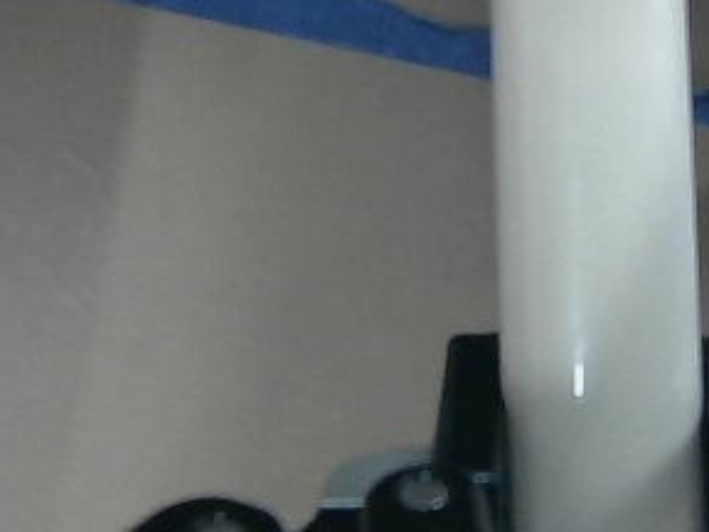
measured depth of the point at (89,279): 20.6 centimetres
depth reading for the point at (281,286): 21.2 centimetres
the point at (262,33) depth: 19.7 centimetres
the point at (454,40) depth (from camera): 20.3 centimetres
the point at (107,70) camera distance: 19.5 centimetres
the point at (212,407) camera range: 21.7 centimetres
